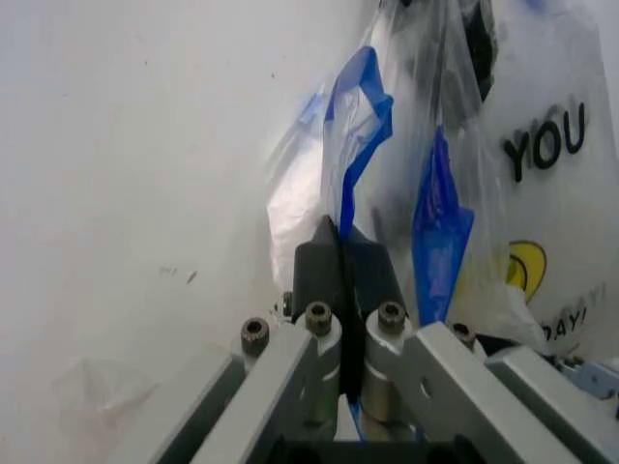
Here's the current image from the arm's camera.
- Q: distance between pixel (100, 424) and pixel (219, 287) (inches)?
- About 6.3 in.
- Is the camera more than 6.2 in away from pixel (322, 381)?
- Nope.
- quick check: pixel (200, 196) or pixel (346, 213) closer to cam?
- Pixel (346, 213).
